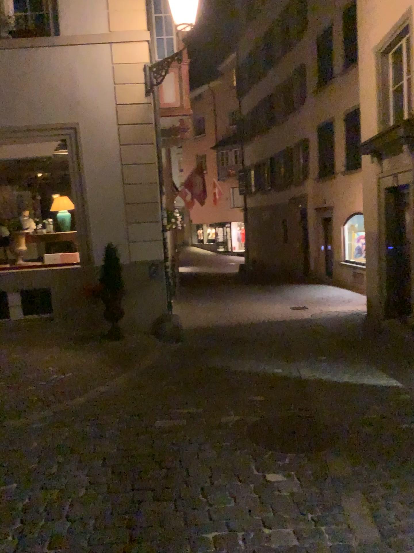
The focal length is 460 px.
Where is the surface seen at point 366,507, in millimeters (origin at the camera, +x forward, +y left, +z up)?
(2586, -904, -1334)

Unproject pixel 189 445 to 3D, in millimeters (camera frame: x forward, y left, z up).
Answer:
(3477, 124, -1320)

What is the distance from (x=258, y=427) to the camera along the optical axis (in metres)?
3.78

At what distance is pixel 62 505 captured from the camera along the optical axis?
2.68 metres

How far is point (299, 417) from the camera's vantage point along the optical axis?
3.99m

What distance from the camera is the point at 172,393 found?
4711 millimetres

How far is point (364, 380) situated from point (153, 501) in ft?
9.02

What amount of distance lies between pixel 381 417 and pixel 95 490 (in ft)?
7.85

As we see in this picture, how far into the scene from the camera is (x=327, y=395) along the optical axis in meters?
4.45

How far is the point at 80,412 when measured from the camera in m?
4.24

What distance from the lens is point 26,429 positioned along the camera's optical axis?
3834 mm

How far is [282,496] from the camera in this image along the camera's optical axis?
8.93 ft

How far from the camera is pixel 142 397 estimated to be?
182 inches

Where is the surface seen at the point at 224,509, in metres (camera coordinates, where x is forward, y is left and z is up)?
(2.58, -0.10, -1.35)
